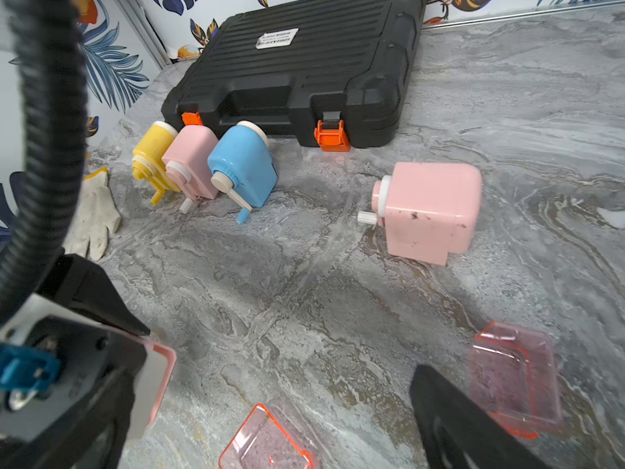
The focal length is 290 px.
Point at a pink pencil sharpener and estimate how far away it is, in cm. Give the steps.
Location: (426, 200)
Edges: (408, 257), (430, 162)
Span in pixels = sqrt((430 - 408)**2 + (257 - 162)**2) = 98 px
Physical span ~ 8.1 cm
Distance = focal length * physical span / span in pixels = 290 * 8.1 / 98 = 24.0 cm
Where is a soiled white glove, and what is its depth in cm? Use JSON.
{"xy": [97, 218], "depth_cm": 48.3}
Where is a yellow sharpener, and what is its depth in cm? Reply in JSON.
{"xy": [148, 166], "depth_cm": 40.6}
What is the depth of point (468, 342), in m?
0.229
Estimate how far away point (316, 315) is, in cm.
28.1
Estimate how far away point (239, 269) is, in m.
0.341
